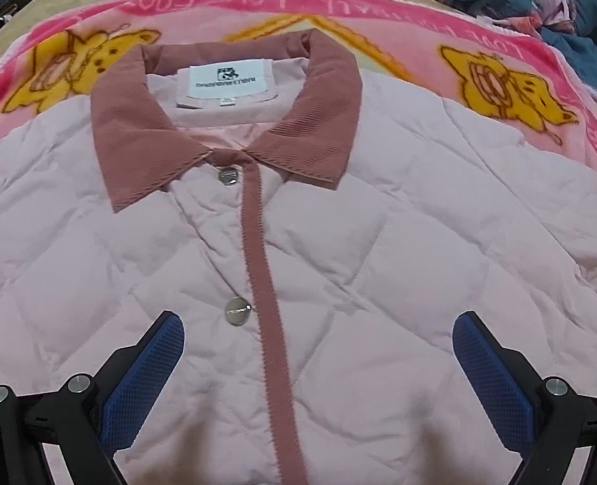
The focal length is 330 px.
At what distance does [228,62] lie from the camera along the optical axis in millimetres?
278

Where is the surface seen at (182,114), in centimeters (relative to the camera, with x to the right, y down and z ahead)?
(-9.5, -10.2, 24.0)

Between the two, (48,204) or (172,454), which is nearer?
(172,454)

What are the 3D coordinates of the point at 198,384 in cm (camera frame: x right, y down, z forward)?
(-5.1, 7.2, 15.0)

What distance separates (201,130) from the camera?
232mm

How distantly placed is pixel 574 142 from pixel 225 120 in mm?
419

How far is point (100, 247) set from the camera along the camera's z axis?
18.0cm

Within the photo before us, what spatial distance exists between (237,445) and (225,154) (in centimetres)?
18.0

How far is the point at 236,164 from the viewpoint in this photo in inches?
8.62

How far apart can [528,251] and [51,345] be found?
314 mm

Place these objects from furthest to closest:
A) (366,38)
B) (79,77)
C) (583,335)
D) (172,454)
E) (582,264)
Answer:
(366,38) > (79,77) > (582,264) > (583,335) > (172,454)

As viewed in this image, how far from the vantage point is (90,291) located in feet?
0.54

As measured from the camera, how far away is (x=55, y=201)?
0.19 m

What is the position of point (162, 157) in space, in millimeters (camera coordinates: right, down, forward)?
(-95, -58, 208)

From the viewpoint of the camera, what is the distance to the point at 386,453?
0.13 meters

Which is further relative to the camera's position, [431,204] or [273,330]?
[431,204]

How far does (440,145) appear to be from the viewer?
0.24m

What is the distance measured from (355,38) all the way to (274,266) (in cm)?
33.9

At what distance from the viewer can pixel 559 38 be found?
18.42 inches

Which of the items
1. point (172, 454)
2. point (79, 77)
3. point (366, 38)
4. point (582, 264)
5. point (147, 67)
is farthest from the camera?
point (366, 38)

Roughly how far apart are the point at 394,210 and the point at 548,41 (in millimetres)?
695

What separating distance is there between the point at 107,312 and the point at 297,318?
0.356 ft

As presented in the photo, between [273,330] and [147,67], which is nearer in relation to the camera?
[273,330]
